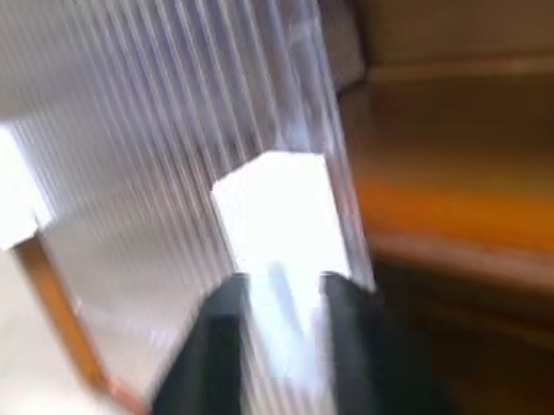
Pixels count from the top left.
Q: Tell me how far into the scene pixel column 77, row 182 sits, measured from the camera. Roughly is fine.
A: About 207 mm
Q: the depth at pixel column 188, row 213? Roughly is fine.
A: About 160 mm
Q: quick check: pixel column 309, row 2 or pixel column 131, row 66 closer to cam?
A: Pixel column 309, row 2
Q: is pixel column 53, row 115 more distant from the lens than pixel column 346, row 344
Write 1 for yes and 0 for no.
A: 1
Q: How far from the camera would you say pixel column 172, row 95 is? Roughly is fine.
A: About 144 mm
Q: how far between pixel column 172, row 95 and pixel column 77, row 182
Roughly is fine.
A: About 81 mm
Q: Roughly how far is pixel column 309, row 2 from pixel column 131, row 66 in the actual scene? Roughly is fine.
A: About 62 mm
